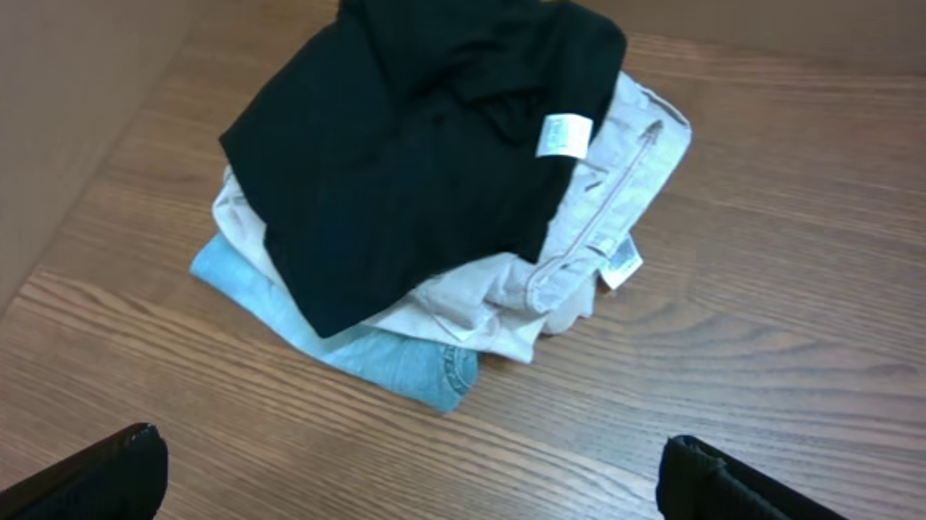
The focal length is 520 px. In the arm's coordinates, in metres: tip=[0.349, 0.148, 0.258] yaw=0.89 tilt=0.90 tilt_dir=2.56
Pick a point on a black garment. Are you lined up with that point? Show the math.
Black garment: pixel (399, 184)
Going straight down, the gripper lands at: (462, 498)
Offset right in the image ~ -0.029 m
Offset up in the image ~ 0.169 m
Image right, in the arm's axes = (cos(yaw), sin(yaw)) = (cos(0.89), sin(0.89)) = (0.629, 0.777)
Image up, in the arm's axes = (-sin(yaw), cos(yaw)) = (-0.777, 0.629)
Move = offset right * image right + offset up * image up = -0.029 * (0.629, 0.777) + 0.169 * (-0.777, 0.629) = (-0.150, 0.084) m
Goal = tip + move = (0.349, 0.148) + (-0.150, 0.084) = (0.199, 0.232) m
Length of the move = sqrt((-0.150)**2 + 0.084**2) = 0.172 m
Lined up (within 0.02 m)? 0.172 >= 0.02, so no
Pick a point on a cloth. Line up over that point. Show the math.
Cloth: pixel (427, 370)
Going straight down, the gripper lands at: (462, 498)
Offset right in the image ~ -0.018 m
Offset up in the image ~ 0.073 m
Image right, in the arm's axes = (cos(yaw), sin(yaw)) = (cos(0.89), sin(0.89)) = (0.629, 0.777)
Image up, in the arm's axes = (-sin(yaw), cos(yaw)) = (-0.777, 0.629)
Move = offset right * image right + offset up * image up = -0.018 * (0.629, 0.777) + 0.073 * (-0.777, 0.629) = (-0.068, 0.032) m
Goal = tip + move = (0.349, 0.148) + (-0.068, 0.032) = (0.281, 0.180) m
Length of the move = sqrt((-0.068)**2 + 0.032**2) = 0.075 m
Lined up to begin with (within 0.02 m)? 0.075 >= 0.02, so no
